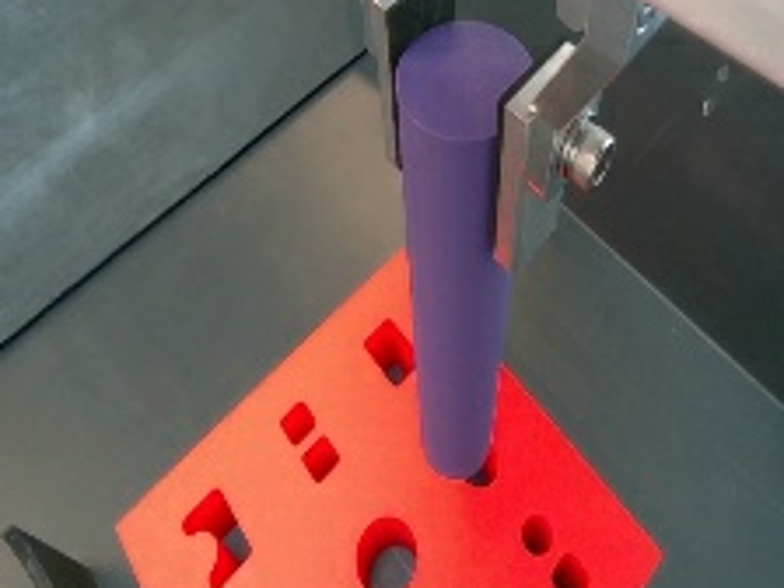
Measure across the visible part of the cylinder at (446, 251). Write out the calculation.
True span ≈ 14.2 cm
Edge pixels: (427, 461), (467, 22)
Span in pixels = sqrt((467 - 427)^2 + (461 - 22)^2) = 441 px
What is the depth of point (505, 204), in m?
0.123
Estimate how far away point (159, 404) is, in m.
0.412
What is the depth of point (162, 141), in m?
0.481
